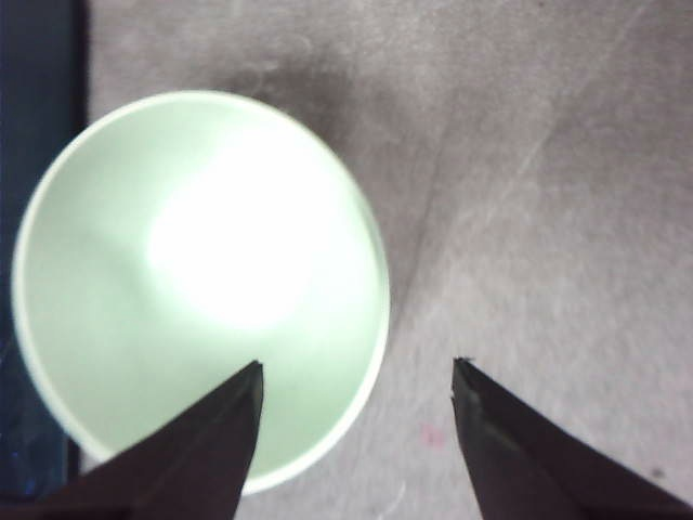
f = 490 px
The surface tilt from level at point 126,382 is 72 deg.
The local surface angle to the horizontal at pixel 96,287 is 76 deg.
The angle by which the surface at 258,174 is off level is 54 deg.
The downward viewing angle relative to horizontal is 79 deg.
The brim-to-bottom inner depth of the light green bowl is 5.3 cm.
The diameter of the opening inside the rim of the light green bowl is 13.0 cm.
